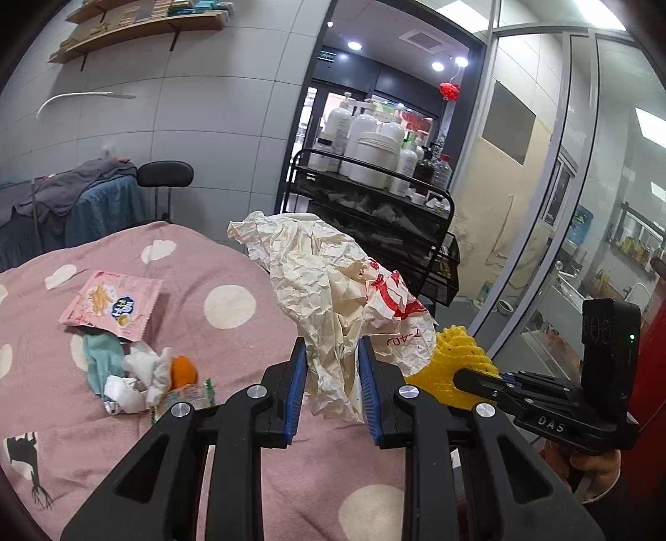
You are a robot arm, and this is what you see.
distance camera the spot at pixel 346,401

Roughly 4.2 inches.

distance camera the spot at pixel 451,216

Roughly 22.7 inches.

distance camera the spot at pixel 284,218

Roughly 6.1 inches.

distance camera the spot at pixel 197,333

Roughly 10.4 inches.

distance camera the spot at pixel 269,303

Roughly 12.8 inches.

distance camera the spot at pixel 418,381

Roughly 7.3 inches.

